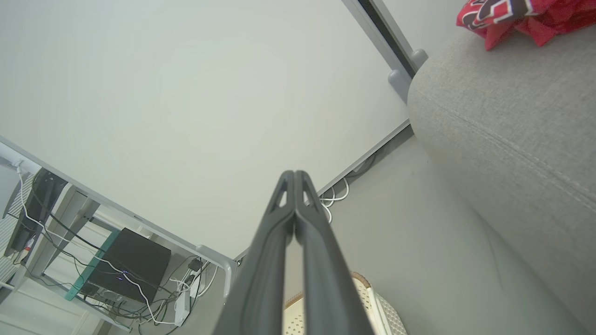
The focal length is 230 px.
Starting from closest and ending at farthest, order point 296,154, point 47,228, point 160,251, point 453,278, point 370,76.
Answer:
1. point 453,278
2. point 370,76
3. point 296,154
4. point 47,228
5. point 160,251

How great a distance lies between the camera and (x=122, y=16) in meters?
0.528

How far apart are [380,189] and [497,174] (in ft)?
1.784

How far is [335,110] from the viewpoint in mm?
695

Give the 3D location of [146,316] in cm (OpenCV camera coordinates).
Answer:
(-103.4, 104.6, 152.1)

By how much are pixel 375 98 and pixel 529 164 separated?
0.544 metres

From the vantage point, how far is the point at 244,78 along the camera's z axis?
24.71 inches

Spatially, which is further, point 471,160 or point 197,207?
point 197,207

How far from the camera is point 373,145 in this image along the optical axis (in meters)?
0.771

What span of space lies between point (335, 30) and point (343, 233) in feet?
1.973

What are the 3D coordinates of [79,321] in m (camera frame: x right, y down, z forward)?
(-1.924, 1.393, 1.891)

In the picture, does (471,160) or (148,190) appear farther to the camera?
(148,190)

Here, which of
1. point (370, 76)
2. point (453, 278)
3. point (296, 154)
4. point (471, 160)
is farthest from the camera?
point (296, 154)

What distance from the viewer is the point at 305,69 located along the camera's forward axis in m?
0.628

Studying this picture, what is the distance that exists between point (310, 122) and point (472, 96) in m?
0.484

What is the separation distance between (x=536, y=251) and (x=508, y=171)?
89 mm

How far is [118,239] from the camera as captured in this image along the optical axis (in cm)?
173.6

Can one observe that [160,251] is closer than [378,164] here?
No

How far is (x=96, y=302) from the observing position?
1.527m

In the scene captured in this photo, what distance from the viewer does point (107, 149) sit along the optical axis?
27.62 inches

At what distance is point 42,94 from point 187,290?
115.7 centimetres

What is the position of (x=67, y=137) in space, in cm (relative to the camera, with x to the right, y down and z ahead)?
(-70.1, -8.6, 66.9)

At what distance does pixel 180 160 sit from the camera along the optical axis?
2.426 feet
